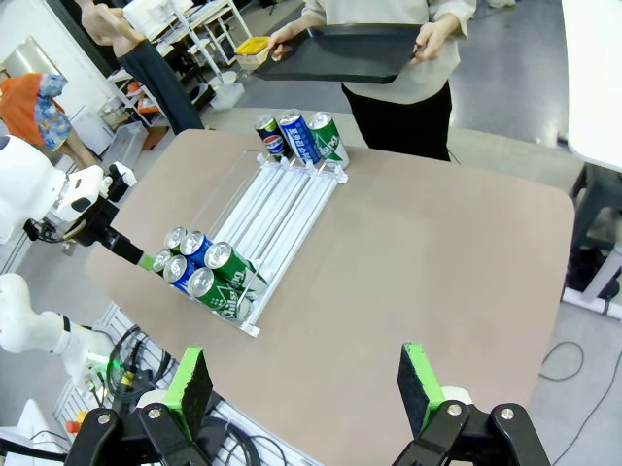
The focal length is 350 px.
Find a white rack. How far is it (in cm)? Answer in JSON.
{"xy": [266, 227], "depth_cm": 74.6}
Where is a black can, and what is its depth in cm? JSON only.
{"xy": [266, 126], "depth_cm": 76.3}
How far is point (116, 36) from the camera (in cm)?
180.3
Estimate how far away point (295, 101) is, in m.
2.596
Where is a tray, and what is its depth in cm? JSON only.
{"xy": [370, 53], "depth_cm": 65.6}
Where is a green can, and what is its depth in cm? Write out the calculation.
Pixel: (323, 126)
Edge pixels: (317, 146), (339, 136)
Size in the image = √((339 - 317)² + (146 - 136)²) = 24 px
Real size ≈ 5.0 cm
Depth = focal length · real size / size in the image = 350 · 5.0 / 24 = 72.9 cm
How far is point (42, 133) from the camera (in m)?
2.051
